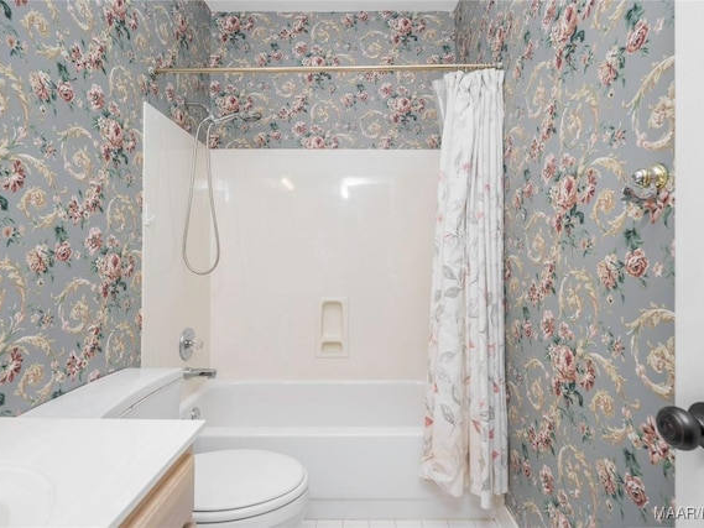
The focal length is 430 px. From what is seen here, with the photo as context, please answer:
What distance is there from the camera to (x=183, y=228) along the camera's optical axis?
2.08 meters

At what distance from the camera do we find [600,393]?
3.62 feet

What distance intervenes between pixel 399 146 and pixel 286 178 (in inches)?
27.3

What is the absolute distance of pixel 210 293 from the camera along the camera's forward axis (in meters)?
2.44

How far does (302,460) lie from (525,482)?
85 cm

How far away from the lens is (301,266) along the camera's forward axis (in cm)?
247

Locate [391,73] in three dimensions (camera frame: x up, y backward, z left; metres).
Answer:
(1.13, -2.56, -0.23)

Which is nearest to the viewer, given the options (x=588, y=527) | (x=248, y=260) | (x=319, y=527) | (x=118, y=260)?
(x=588, y=527)

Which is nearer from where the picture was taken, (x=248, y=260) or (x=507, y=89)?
(x=507, y=89)

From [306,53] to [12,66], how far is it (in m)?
1.84

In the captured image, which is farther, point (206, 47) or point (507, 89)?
point (206, 47)

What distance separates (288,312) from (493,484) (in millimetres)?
1326

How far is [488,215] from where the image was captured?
1.73 metres

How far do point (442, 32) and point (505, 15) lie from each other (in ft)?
3.01

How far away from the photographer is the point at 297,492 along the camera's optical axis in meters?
1.31

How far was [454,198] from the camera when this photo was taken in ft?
5.66

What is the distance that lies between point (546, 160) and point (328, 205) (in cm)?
131

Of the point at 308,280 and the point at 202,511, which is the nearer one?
the point at 202,511

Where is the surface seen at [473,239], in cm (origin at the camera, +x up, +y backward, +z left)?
(10, -171, -48)

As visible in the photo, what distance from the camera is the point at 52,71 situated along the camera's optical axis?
3.76 ft

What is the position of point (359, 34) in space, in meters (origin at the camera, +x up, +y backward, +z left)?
(1.39, -2.58, -0.04)

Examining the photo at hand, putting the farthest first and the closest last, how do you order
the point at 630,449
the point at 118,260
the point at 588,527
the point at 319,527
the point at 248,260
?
the point at 248,260 > the point at 319,527 > the point at 118,260 > the point at 588,527 > the point at 630,449

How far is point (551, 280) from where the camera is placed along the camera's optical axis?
1370mm
